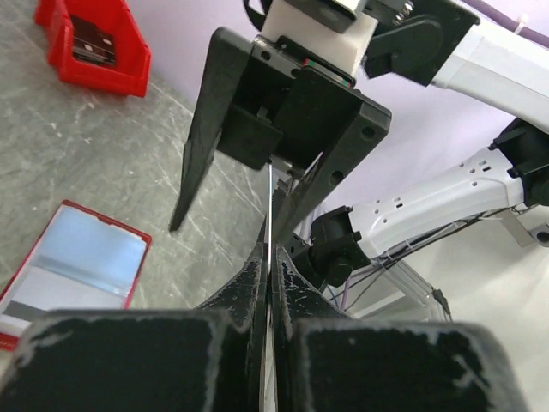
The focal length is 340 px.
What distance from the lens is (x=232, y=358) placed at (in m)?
0.05

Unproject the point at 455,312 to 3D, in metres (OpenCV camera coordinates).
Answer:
(0.599, 0.343, 1.100)

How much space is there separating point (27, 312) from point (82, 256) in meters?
0.07

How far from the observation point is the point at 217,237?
0.49m

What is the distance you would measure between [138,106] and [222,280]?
0.32 m

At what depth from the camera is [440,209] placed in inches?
15.79

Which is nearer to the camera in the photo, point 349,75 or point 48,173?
point 349,75

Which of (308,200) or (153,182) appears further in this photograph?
(153,182)

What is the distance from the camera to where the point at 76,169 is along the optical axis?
0.40 meters

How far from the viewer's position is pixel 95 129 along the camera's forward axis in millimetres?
460

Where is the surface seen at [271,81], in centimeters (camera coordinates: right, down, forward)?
(-0.1, -7.3, 19.2)

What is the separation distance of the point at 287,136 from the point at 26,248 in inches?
11.03

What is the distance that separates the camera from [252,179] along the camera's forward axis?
2.113 ft

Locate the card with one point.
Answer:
(269,215)

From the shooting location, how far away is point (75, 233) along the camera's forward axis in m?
0.36

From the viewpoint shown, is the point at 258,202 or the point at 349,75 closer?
the point at 349,75

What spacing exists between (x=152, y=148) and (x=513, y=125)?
0.48 metres

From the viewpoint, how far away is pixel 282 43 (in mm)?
186
